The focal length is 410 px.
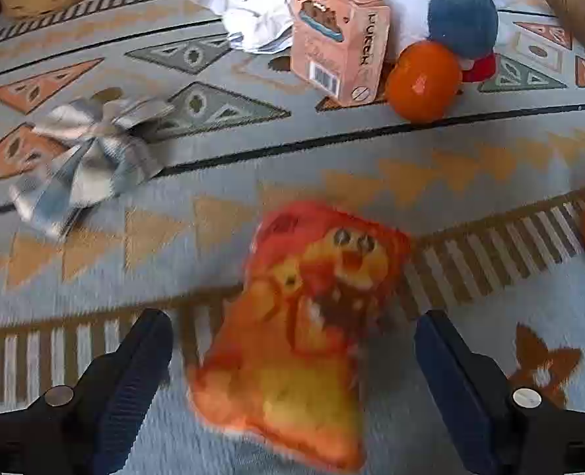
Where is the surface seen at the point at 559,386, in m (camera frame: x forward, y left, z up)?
(0.113, -0.093, -0.054)

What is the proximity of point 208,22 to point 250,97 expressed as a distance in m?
0.088

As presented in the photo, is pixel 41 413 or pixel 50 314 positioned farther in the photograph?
pixel 50 314

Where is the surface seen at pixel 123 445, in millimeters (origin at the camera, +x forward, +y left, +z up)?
(74, 36, -46)

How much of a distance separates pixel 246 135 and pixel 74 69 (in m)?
0.125

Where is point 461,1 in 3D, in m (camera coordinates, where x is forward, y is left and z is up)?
(0.148, -0.076, 0.104)

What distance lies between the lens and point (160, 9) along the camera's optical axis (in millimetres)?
240

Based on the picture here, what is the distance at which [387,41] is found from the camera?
0.164 metres

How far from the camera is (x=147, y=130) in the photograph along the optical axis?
0.561 ft

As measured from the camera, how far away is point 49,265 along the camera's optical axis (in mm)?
132

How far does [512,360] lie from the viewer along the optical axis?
0.119 meters

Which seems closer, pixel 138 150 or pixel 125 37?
pixel 138 150

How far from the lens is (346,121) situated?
17.9cm

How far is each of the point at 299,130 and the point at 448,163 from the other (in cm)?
6.8

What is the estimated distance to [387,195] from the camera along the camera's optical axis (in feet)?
0.509

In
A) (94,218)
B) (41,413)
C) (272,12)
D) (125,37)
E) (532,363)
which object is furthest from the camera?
(125,37)

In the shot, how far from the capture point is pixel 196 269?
135 mm

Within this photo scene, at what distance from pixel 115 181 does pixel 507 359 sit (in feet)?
0.507

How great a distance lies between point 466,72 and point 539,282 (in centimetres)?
11.0

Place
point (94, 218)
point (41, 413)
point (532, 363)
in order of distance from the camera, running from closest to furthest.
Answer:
point (41, 413), point (532, 363), point (94, 218)

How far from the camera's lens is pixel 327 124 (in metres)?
0.176

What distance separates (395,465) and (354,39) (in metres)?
0.157

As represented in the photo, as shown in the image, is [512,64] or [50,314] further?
[512,64]
